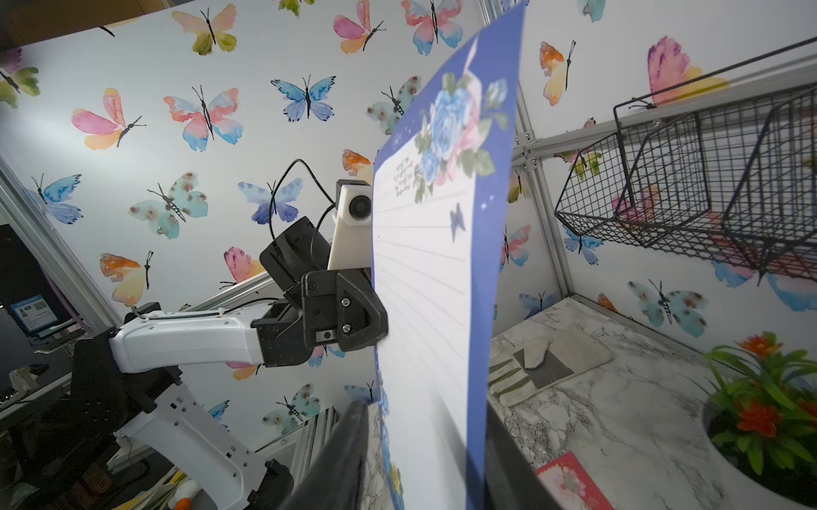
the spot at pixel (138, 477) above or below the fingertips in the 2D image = below
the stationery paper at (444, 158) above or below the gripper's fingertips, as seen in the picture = above
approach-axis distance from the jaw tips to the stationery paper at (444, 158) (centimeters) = 3
